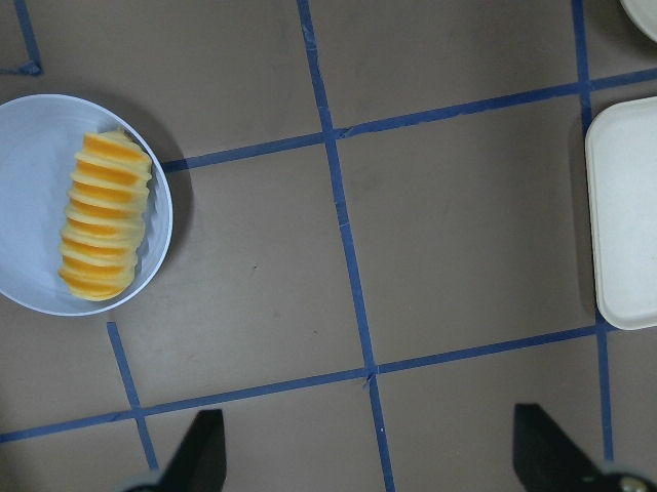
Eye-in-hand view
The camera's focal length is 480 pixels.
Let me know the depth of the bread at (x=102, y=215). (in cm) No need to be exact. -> It's 41 cm away.
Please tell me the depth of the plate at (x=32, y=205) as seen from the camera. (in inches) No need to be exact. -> The plate at (x=32, y=205) sits about 18 in away.
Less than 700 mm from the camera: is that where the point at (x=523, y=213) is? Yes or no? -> yes
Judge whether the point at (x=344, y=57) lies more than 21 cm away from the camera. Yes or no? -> yes
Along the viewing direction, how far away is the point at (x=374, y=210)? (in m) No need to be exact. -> Its depth is about 0.46 m.
